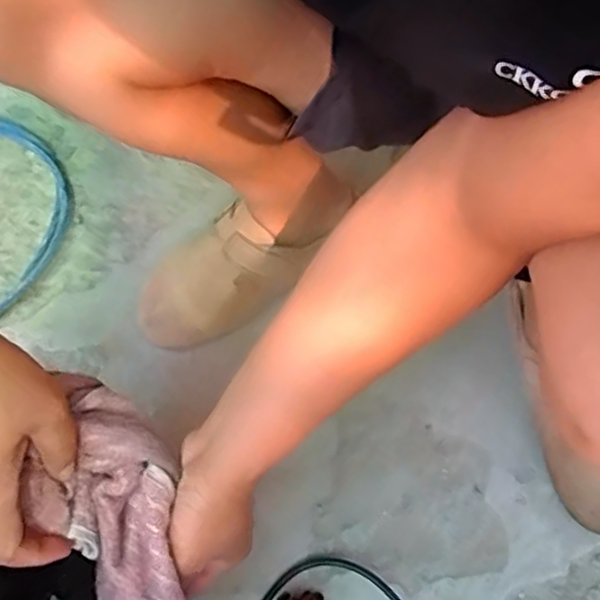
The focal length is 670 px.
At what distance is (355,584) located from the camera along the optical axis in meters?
0.519

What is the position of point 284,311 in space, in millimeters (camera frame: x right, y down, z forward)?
(-9, 7, 378)

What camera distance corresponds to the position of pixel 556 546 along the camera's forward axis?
20.72 inches

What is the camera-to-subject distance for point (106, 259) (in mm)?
702

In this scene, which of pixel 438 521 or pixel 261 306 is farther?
pixel 261 306

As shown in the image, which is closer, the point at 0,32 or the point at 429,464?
the point at 0,32

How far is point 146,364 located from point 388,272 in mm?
376

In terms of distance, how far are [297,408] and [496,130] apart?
0.186 meters

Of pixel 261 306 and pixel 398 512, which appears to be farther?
pixel 261 306

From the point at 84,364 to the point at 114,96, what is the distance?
0.378 metres

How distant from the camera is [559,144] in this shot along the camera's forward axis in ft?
0.737

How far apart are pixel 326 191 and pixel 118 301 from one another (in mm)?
234

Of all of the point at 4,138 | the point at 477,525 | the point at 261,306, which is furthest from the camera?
the point at 4,138

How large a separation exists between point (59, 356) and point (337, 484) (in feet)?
0.970

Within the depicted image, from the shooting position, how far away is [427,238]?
0.316 metres

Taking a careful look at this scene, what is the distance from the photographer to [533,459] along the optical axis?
1.838ft

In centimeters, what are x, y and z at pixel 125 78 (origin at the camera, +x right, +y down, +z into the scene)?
(-7.9, -10.0, 31.3)

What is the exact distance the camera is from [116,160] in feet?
2.570

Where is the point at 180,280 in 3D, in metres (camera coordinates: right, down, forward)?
(-0.111, -0.017, 0.629)

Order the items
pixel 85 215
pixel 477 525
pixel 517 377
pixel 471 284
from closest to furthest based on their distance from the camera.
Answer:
1. pixel 471 284
2. pixel 477 525
3. pixel 517 377
4. pixel 85 215

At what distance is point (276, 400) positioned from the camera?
0.375 metres

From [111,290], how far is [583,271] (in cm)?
51.5

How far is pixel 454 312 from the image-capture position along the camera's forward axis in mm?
336
